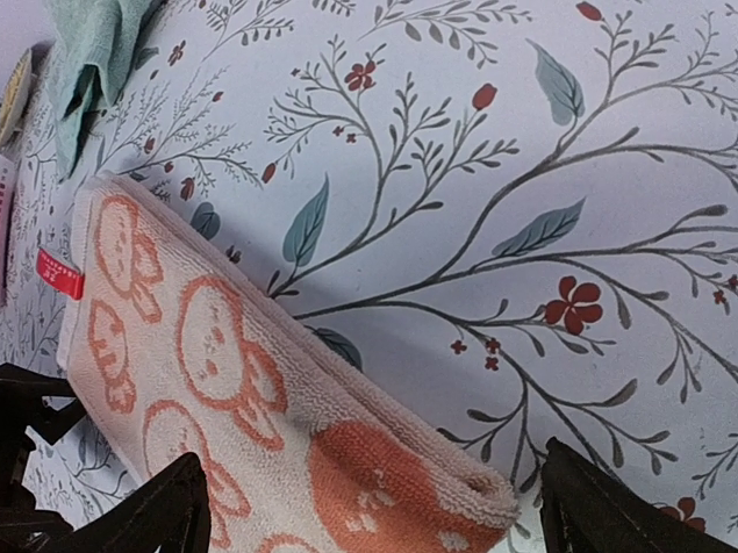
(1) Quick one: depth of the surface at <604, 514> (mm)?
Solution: Roughly 62 mm
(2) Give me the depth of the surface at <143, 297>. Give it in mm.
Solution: Roughly 152 mm
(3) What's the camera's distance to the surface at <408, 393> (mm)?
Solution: Roughly 116 mm
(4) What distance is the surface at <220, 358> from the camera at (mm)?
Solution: Roughly 128 mm
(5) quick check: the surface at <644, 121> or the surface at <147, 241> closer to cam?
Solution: The surface at <644, 121>
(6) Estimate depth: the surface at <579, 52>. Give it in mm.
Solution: Roughly 98 mm
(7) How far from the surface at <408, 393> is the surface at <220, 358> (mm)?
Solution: Roughly 65 mm
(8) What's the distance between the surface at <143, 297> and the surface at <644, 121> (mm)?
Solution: Roughly 195 mm
